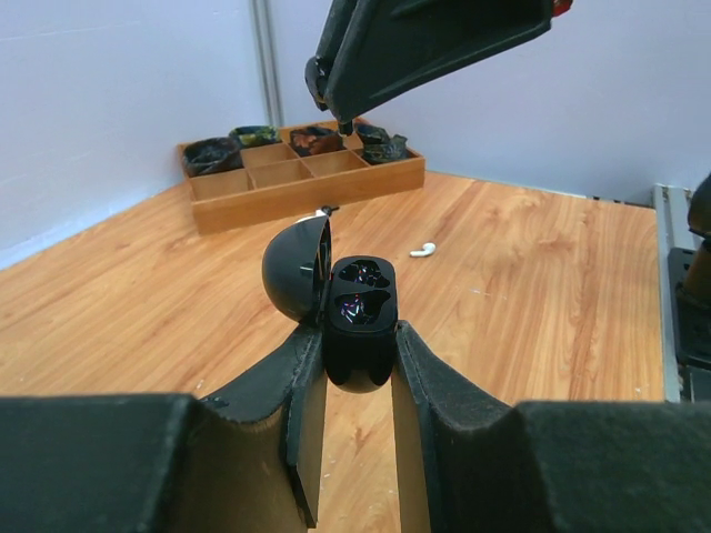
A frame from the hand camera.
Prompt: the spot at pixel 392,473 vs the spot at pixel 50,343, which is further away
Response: the spot at pixel 50,343

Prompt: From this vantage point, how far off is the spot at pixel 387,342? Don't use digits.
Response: one hundred fourteen millimetres

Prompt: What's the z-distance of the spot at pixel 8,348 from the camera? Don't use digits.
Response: four hundred fourteen millimetres

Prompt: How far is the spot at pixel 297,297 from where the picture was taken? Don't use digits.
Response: one hundred eleven millimetres

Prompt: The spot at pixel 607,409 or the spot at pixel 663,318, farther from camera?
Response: the spot at pixel 663,318

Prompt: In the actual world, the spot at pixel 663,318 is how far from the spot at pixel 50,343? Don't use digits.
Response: six hundred three millimetres

